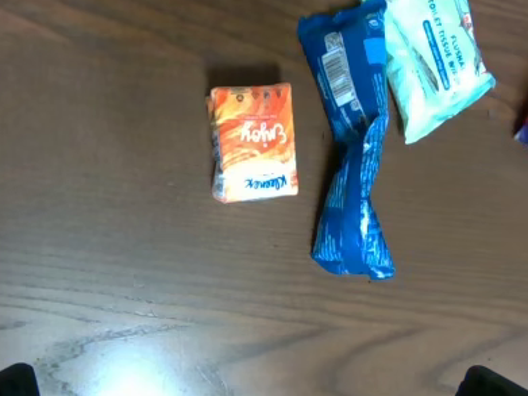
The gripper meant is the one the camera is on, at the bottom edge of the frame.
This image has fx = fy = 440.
How far is the barcode near x=336, y=65 laterally from where the fingertips are? Tell me briefly.
Answer: Looks like 6.1 centimetres right.
how far forward must the claw go to be level with the barcode near x=336, y=65
Tell me briefly.
Answer: 24.0 centimetres from the fingertips.
Up or down in the image to point at the barcode near x=336, y=65? Answer in a sentence.
Answer: Shift up.
